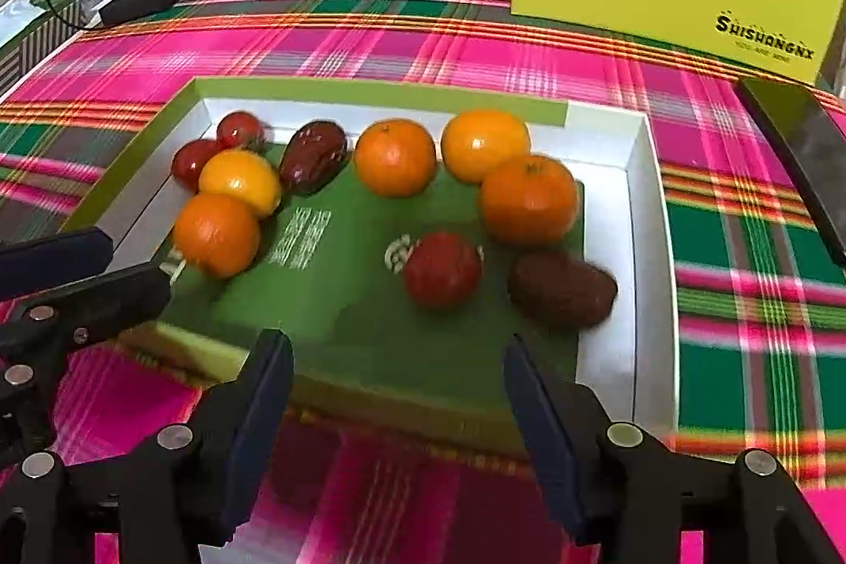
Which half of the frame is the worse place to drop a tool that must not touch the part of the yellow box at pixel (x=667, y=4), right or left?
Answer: right
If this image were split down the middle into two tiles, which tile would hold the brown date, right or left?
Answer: right
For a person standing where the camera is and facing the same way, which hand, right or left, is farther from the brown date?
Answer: left
